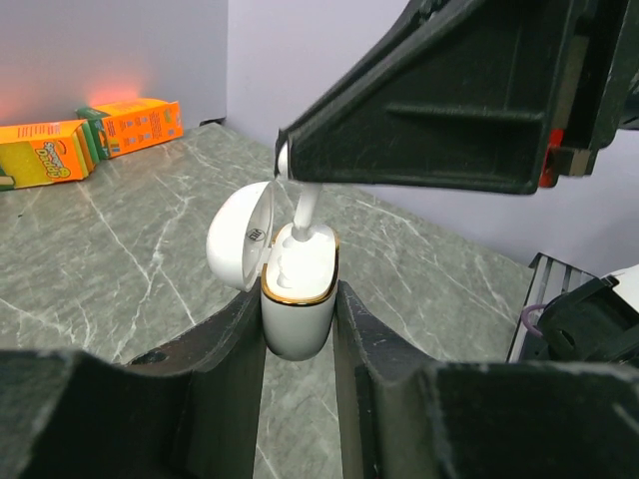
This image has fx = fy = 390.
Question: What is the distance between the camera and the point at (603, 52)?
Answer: Close to 0.116 m.

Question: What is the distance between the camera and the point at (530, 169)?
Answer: Close to 0.122 m.

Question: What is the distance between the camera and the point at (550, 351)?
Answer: Close to 0.387 m.

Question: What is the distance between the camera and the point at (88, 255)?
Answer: Close to 0.493 m.

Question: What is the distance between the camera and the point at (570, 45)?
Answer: Close to 0.115 m.

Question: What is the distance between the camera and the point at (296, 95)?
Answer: Close to 0.777 m.

